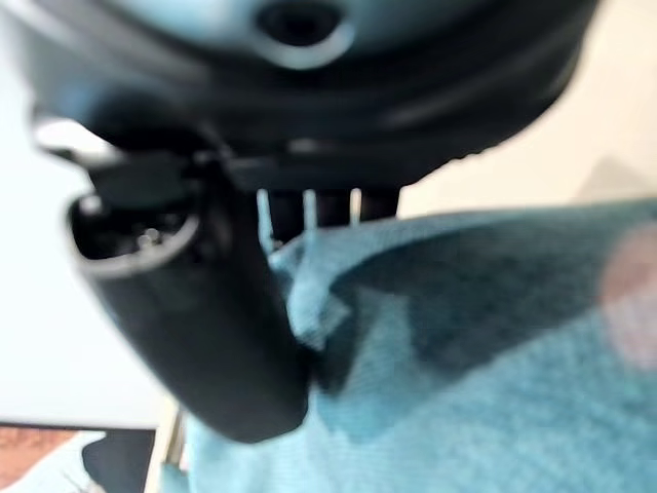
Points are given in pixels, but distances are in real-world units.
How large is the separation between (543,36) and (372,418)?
82mm

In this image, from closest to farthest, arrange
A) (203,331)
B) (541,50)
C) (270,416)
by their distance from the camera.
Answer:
(541,50)
(203,331)
(270,416)

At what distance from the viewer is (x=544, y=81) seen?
0.163 ft

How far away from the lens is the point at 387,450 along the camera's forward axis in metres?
0.076

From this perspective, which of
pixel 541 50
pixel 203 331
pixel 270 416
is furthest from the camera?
pixel 270 416

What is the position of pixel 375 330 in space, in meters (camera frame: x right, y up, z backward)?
(0.012, -0.019, -0.080)

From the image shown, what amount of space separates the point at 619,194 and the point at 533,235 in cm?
35.5

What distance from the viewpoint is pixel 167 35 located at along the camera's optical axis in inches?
1.57

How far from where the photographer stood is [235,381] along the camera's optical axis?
0.250 feet

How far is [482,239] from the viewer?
2.91 inches

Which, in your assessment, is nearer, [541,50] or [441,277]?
[541,50]

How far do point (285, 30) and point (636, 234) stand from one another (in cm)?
7.5

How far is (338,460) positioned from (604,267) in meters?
0.079

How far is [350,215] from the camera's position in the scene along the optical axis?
0.117m

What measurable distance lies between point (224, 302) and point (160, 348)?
17mm

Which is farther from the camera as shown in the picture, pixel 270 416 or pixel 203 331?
pixel 270 416

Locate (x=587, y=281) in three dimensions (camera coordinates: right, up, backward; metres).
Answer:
(0.052, -0.005, -0.062)

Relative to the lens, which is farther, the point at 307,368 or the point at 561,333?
the point at 307,368

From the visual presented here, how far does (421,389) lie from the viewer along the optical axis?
7.2 cm

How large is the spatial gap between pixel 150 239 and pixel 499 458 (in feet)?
0.269

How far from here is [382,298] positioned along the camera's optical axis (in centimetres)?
8.1

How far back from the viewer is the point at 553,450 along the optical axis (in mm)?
58

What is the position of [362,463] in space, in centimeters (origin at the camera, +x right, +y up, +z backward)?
(0.9, -5.3, -8.0)
